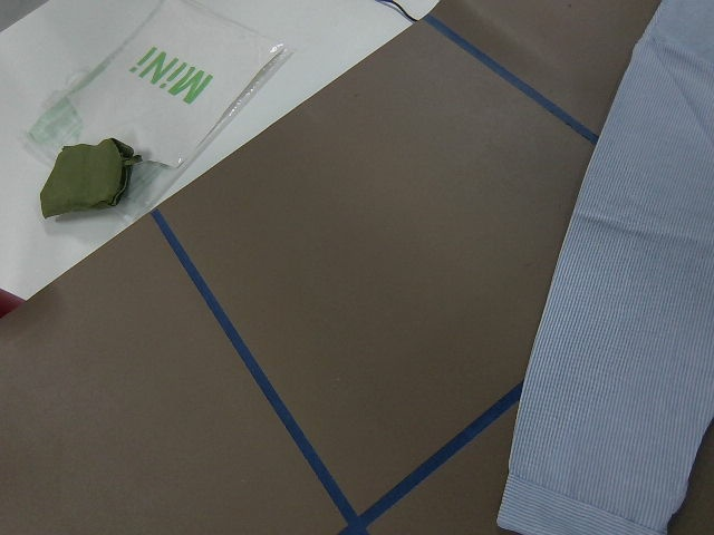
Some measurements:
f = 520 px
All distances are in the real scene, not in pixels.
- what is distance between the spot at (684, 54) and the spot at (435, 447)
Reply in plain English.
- My estimate is 474 millimeters.
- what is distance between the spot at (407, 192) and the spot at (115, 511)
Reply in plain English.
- My estimate is 404 millimeters.
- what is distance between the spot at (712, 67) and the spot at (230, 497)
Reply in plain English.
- My estimate is 623 millimeters.
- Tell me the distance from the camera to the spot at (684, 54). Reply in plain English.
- Maybe 535 millimeters.
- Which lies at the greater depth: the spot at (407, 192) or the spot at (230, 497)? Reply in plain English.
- It would be the spot at (407, 192).
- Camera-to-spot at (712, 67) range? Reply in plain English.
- I'd estimate 523 millimeters.
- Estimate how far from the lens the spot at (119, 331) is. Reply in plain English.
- Looks like 533 millimeters.
